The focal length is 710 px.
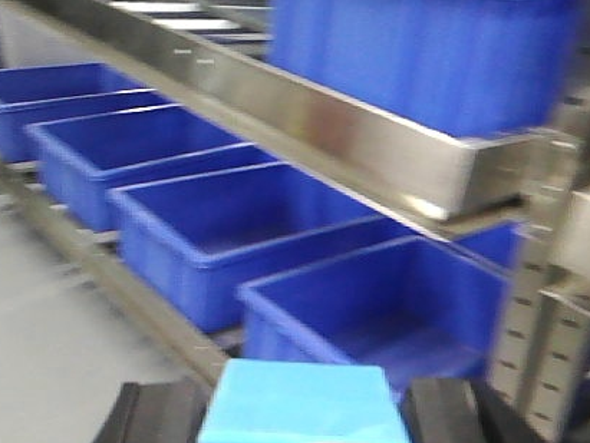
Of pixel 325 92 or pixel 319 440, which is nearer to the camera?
pixel 319 440

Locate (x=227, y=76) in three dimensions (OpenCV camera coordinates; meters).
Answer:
(-0.090, -0.192, 0.955)

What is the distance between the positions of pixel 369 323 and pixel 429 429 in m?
1.355

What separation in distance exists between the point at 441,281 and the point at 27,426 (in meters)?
0.961

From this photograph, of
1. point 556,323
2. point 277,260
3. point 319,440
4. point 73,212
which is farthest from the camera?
point 73,212

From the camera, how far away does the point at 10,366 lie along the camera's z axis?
5.764 ft

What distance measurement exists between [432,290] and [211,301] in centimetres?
45.1

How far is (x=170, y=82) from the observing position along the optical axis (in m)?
1.075

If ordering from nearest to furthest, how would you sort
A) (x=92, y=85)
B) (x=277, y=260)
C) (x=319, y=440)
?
(x=319, y=440) → (x=277, y=260) → (x=92, y=85)

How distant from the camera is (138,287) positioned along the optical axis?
4.675 ft

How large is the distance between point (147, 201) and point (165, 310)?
265 millimetres

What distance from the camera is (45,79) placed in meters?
2.171

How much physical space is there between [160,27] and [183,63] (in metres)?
0.066

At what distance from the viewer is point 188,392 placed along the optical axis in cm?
11.1

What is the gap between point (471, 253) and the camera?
4.574 ft

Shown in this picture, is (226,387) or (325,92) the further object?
(325,92)

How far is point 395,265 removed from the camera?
1.424m

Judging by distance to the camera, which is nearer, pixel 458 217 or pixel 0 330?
pixel 458 217

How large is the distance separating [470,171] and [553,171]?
3.04 inches

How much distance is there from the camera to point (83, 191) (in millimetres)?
1577

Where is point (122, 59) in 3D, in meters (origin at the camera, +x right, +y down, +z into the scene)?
(-0.277, -0.261, 1.163)

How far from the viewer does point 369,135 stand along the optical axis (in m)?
0.774

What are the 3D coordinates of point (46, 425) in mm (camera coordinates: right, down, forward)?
(-552, 454, 1589)
